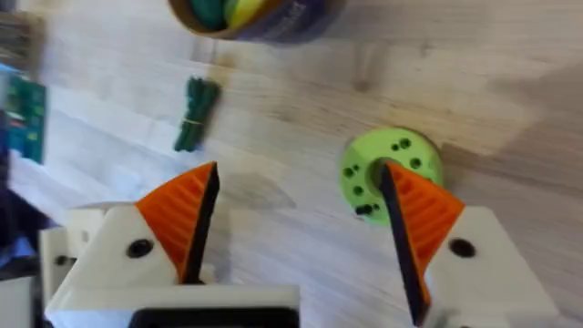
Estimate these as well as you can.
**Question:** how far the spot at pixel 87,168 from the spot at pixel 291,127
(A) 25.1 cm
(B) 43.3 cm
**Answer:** (B)

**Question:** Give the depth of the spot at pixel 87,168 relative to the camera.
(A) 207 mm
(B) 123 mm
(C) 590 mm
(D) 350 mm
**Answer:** (C)

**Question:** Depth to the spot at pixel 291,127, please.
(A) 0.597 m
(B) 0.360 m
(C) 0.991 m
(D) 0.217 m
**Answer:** (B)

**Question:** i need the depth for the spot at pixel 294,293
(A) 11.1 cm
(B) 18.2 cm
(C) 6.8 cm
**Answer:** (A)

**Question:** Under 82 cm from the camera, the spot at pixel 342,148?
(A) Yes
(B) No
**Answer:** (A)

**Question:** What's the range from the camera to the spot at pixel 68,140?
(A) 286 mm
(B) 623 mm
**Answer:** (B)

